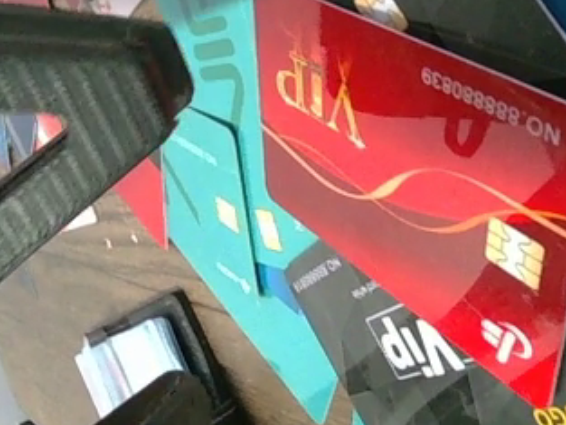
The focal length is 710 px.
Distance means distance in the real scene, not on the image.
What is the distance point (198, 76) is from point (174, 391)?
11.1cm

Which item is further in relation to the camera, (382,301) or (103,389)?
(103,389)

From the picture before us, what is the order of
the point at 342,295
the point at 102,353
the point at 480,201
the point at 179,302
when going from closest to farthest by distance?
1. the point at 480,201
2. the point at 342,295
3. the point at 179,302
4. the point at 102,353

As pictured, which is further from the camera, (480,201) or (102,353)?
(102,353)

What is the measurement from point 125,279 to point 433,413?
0.616ft

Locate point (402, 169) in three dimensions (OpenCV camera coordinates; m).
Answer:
(0.021, -0.008, 0.123)

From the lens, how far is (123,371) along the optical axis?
0.314m

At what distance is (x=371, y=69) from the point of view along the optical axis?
12.1 centimetres

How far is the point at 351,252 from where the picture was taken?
149mm

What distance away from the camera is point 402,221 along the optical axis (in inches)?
5.05

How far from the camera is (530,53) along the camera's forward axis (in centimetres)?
9.4

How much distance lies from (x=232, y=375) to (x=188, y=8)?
127mm

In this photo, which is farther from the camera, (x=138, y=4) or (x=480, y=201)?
(x=138, y=4)

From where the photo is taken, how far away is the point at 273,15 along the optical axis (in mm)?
144

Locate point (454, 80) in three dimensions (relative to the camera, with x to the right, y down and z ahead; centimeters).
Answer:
(2.6, -2.0, 10.4)

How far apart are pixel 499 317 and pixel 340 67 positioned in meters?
0.053

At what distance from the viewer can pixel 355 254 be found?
0.484ft

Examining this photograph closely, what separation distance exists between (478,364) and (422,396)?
0.024 metres

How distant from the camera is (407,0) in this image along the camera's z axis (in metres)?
0.110

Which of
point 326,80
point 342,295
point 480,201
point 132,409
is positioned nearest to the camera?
point 132,409

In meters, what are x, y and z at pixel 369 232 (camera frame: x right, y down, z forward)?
(0.017, 0.004, 0.139)

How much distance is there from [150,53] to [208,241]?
10.9 cm

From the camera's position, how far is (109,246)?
311mm
